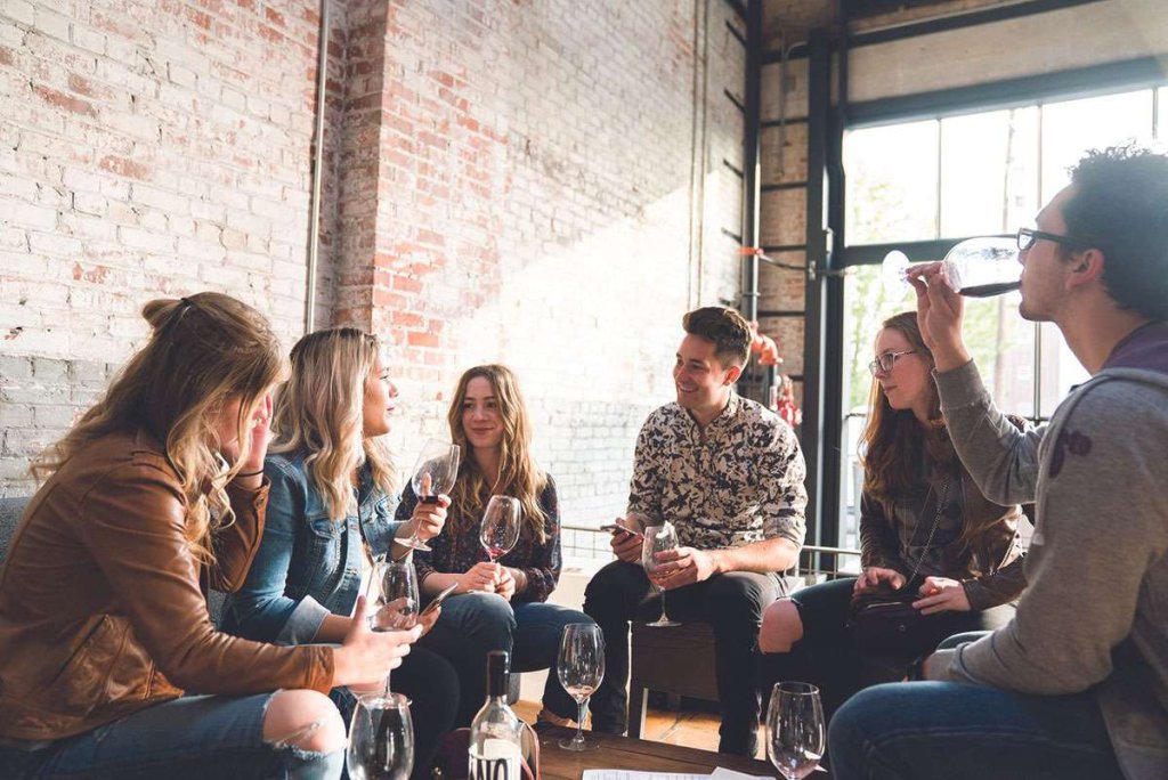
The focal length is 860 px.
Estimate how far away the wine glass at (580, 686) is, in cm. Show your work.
Edges: (580, 622), (580, 751)
Physical size ≈ 25.3 cm
Apparent size = 751 − 622 = 129 px
Depth = focal length × physical size / apparent size = 860 × 25.3 / 129 = 168.7 cm
